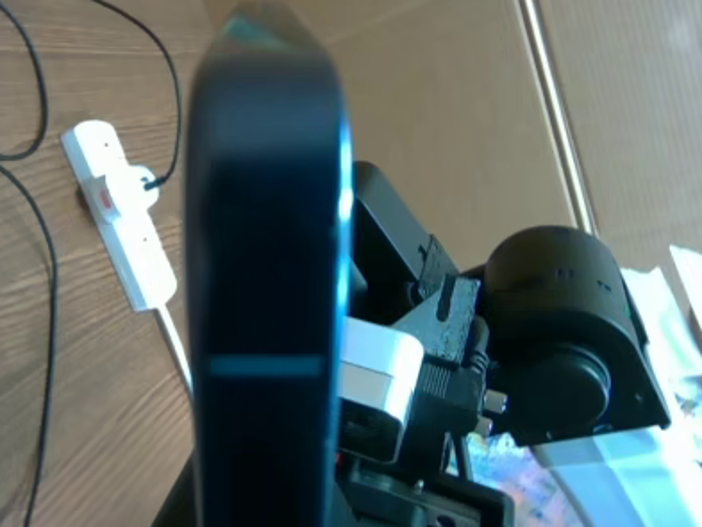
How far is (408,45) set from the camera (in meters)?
0.83

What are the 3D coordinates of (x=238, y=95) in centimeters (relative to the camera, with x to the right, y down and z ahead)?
(-0.9, -1.4, 4.7)

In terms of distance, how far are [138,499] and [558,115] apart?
2.284 ft

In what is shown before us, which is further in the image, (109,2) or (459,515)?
(109,2)

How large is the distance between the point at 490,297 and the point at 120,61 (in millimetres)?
595

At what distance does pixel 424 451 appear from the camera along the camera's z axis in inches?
7.27

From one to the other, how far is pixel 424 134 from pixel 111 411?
22.59 inches

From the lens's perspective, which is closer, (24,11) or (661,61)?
(24,11)

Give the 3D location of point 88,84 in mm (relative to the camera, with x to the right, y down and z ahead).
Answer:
(-293, -200, 611)

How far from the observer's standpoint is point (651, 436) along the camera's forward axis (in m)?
0.25

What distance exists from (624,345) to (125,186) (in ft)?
1.55

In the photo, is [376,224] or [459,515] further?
[376,224]

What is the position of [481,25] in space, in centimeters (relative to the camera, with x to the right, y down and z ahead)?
(17.0, -31.7, 80.3)

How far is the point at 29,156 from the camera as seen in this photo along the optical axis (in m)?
0.52

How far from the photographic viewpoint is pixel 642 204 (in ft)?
2.69

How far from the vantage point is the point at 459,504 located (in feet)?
0.67

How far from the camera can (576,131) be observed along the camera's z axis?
0.81 m

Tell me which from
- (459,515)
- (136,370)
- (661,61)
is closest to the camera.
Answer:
(459,515)

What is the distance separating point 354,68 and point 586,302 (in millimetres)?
709

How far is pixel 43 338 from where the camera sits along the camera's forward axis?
0.49 m

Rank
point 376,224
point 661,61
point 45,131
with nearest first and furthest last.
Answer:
1. point 376,224
2. point 45,131
3. point 661,61

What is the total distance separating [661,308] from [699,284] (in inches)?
2.09

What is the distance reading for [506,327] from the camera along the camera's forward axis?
0.23m
